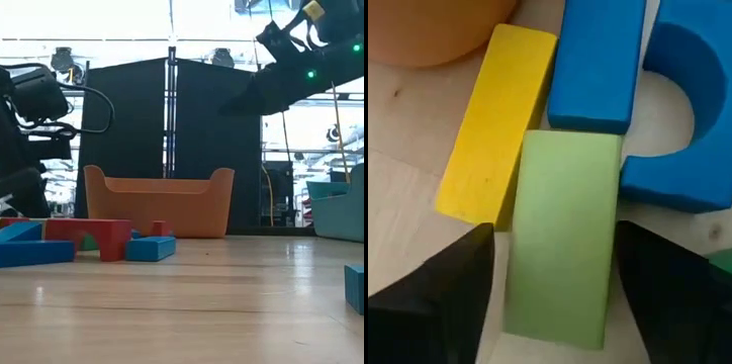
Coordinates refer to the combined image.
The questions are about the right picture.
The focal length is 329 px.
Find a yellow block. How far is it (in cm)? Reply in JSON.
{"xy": [498, 121], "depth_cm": 11.4}
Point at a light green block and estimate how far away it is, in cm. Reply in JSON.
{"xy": [557, 243], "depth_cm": 9.3}
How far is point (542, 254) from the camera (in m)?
0.09
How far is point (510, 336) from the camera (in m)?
0.12
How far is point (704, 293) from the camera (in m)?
0.06
